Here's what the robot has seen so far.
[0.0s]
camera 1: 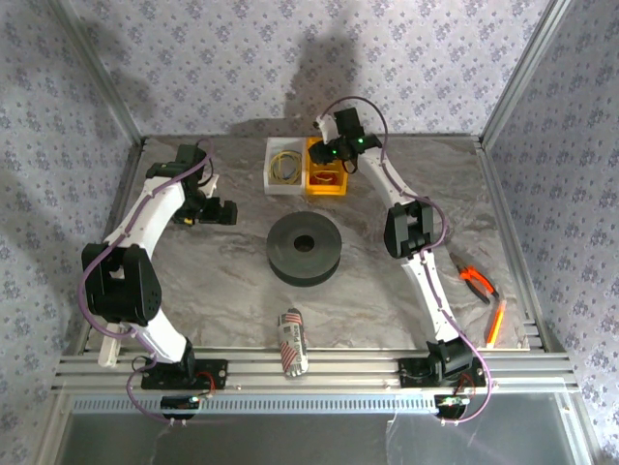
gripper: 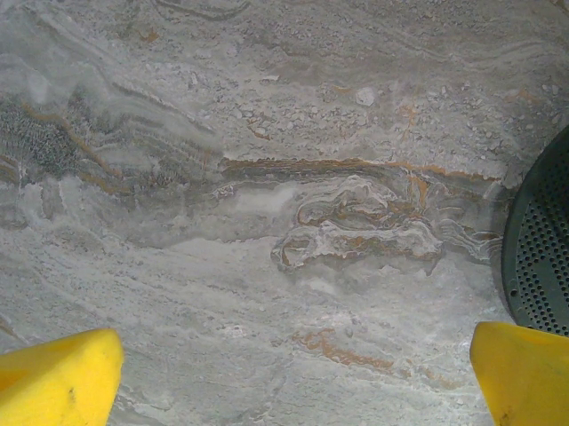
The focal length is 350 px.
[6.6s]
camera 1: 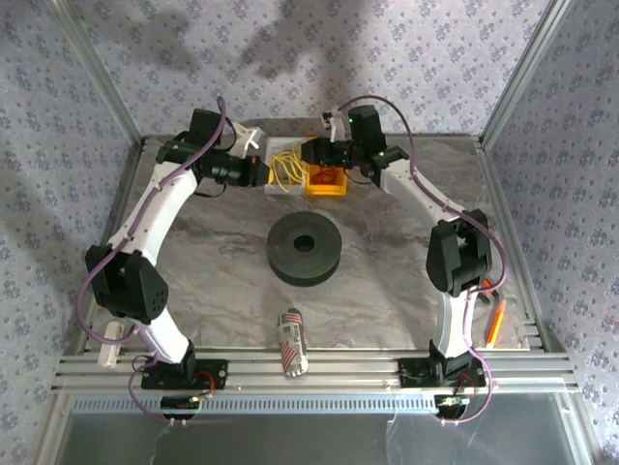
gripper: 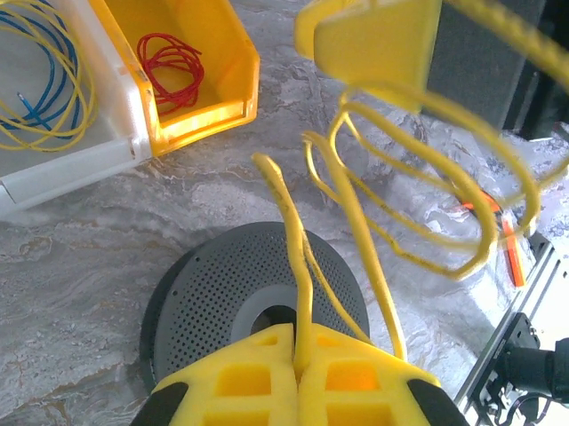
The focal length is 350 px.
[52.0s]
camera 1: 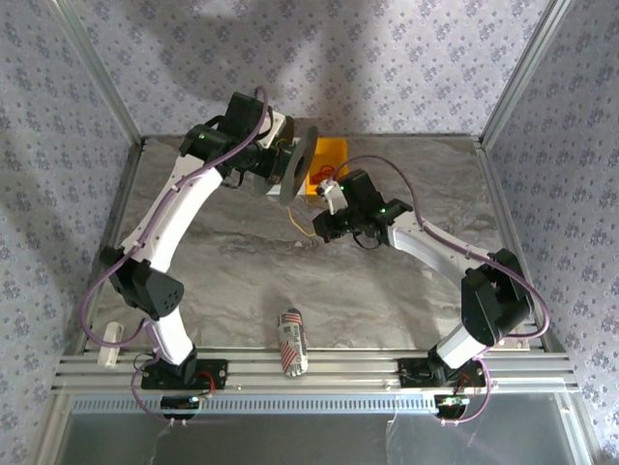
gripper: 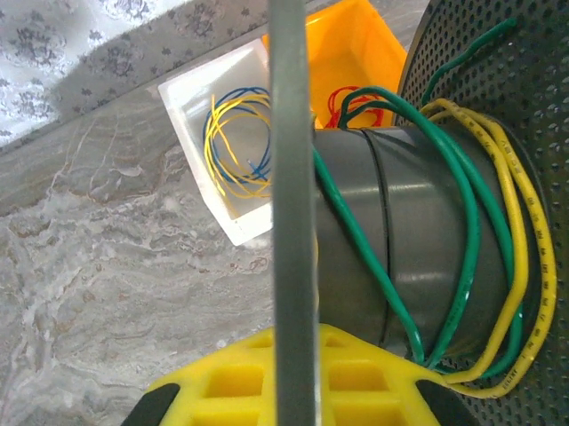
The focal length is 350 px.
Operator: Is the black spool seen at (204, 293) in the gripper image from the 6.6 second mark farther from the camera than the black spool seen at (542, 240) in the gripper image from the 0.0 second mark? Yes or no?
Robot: Yes.
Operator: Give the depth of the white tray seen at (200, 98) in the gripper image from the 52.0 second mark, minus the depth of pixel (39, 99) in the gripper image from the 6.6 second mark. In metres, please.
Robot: 0.106 m.
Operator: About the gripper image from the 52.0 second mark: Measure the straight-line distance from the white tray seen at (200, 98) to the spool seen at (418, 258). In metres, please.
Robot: Around 0.362 m.
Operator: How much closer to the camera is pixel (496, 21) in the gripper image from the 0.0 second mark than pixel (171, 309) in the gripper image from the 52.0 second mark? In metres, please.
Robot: 0.199 m.
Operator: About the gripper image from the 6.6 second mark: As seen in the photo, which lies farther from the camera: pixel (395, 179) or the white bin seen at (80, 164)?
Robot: Pixel (395, 179).
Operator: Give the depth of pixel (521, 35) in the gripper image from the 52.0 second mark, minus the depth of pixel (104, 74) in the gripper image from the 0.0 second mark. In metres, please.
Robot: -0.097 m.
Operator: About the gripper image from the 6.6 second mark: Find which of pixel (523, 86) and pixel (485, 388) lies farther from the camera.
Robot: Pixel (485, 388).
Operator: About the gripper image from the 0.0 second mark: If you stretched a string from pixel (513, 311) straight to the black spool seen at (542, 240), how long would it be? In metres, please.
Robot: Around 0.050 m.
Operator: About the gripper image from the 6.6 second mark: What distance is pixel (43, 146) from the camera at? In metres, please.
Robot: Around 0.269 m.
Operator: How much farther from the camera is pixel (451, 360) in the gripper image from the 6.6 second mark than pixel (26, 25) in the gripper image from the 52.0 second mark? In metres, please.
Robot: 0.141 m.
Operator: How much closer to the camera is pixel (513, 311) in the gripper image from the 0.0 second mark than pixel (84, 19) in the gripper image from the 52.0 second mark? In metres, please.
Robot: 0.141 m.
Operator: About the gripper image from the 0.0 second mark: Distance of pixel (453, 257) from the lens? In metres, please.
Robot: Around 0.219 m.
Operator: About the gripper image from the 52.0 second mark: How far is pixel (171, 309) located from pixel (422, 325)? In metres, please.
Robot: Around 0.349 m.
